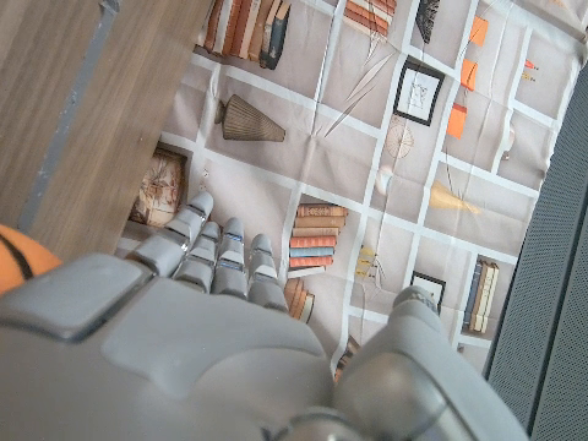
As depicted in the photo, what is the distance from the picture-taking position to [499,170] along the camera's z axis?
27.07 inches

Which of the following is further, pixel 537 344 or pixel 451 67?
pixel 537 344

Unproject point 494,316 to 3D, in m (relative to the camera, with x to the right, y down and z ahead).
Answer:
(0.482, 0.218, 0.704)

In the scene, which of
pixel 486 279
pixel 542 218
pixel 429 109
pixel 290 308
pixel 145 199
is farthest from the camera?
pixel 542 218

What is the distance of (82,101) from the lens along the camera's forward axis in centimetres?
22.8

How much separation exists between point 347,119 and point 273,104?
0.153 metres

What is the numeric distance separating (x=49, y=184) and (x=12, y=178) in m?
0.044

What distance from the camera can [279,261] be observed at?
0.531m

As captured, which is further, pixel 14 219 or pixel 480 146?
pixel 480 146

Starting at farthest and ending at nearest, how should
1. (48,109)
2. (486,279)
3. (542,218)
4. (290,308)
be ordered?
(542,218)
(486,279)
(290,308)
(48,109)

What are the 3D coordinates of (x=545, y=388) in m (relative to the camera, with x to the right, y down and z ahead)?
(0.922, 0.578, 1.079)

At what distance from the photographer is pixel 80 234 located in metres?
0.303

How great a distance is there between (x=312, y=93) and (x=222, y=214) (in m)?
0.281

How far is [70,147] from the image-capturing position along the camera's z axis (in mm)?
233

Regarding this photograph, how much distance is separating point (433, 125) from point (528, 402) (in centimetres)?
116.2

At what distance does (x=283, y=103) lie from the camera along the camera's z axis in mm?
530

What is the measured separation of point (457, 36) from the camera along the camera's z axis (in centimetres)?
63.6

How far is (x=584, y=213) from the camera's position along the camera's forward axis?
116.0 centimetres

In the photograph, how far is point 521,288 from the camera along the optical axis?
4.074 ft

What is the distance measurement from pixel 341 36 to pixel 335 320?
1.735ft

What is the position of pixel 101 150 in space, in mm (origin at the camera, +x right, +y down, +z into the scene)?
(-216, -72, 287)

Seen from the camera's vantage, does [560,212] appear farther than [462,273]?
Yes

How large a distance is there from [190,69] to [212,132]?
0.363 ft
